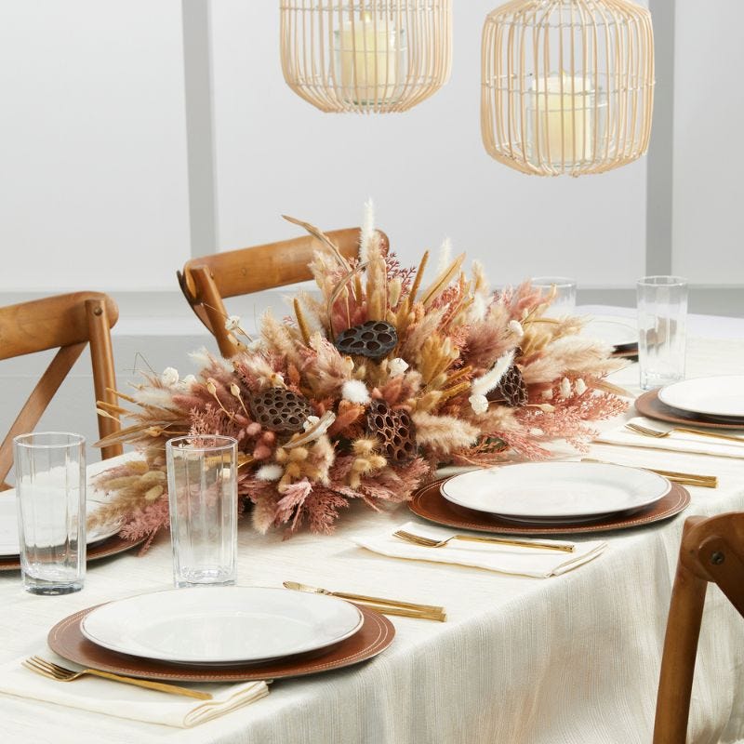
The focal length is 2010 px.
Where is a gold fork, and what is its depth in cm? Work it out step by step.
Pixel: (74, 675)
Edges: (22, 662), (210, 696)
Apparent size = sqrt((210 - 22)^2 + (696 - 662)^2) = 191 px
Real size: about 17.4 cm
Depth = focal length * real size / apparent size = 2010 * 17.4 / 191 = 183.1 cm
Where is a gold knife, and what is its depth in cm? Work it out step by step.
Pixel: (378, 604)
Edges: (284, 583), (445, 617)
Apparent size = sqrt((445 - 284)^2 + (617 - 583)^2) = 165 px
Real size: about 16.3 cm
Depth = focal length * real size / apparent size = 2010 * 16.3 / 165 = 198.6 cm
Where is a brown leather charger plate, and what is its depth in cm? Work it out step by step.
Pixel: (267, 670)
Edges: (55, 651), (390, 643)
Apparent size = sqrt((390 - 55)^2 + (651 - 643)^2) = 335 px
Real size: about 30.5 cm
Depth = focal length * real size / apparent size = 2010 * 30.5 / 335 = 183.0 cm
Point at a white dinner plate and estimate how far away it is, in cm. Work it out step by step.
Pixel: (222, 623)
Edges: (80, 626), (362, 620)
Apparent size = sqrt((362 - 80)^2 + (626 - 620)^2) = 282 px
Real size: about 26.5 cm
Depth = focal length * real size / apparent size = 2010 * 26.5 / 282 = 188.9 cm
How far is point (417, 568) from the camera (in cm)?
212.1
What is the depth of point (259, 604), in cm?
193.1
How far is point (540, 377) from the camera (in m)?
2.574
